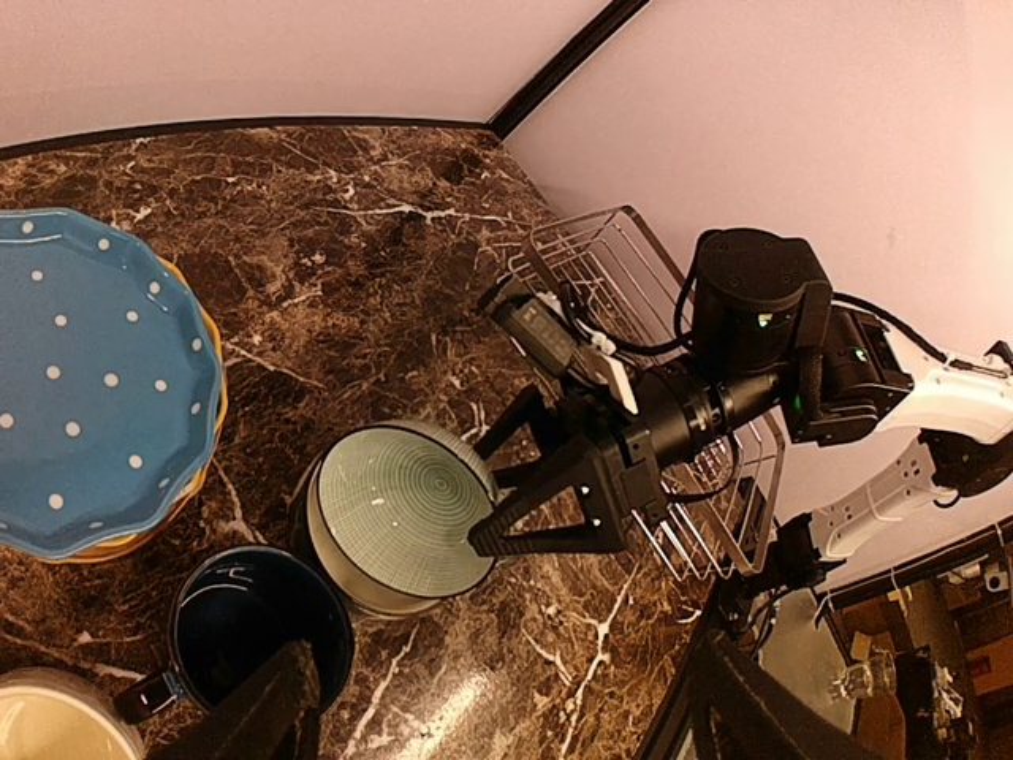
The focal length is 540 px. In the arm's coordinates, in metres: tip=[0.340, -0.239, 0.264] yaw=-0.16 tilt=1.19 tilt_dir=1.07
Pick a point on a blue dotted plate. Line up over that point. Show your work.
Blue dotted plate: at (111, 368)
Spot straight below the gripper: (222, 687)
Error right in the picture ≈ -0.110 m
Error up in the picture ≈ 0.138 m
Picture right, in the arm's axes = (cos(yaw), sin(yaw)) = (cos(-0.16), sin(-0.16)) = (0.987, -0.159)
Picture up, in the arm's axes = (-sin(yaw), cos(yaw)) = (0.159, 0.987)
Move = error right × picture right + error up × picture up = -0.110 × (0.987, -0.159) + 0.138 × (0.159, 0.987) = (-0.087, 0.154) m
Goal = tip + move = (0.340, -0.239) + (-0.087, 0.154) = (0.253, -0.085) m
Length of the move = √((-0.087)² + 0.154²) = 0.177 m
Lined up already (within 0.02 m)? 0.177 ≥ 0.02, so no
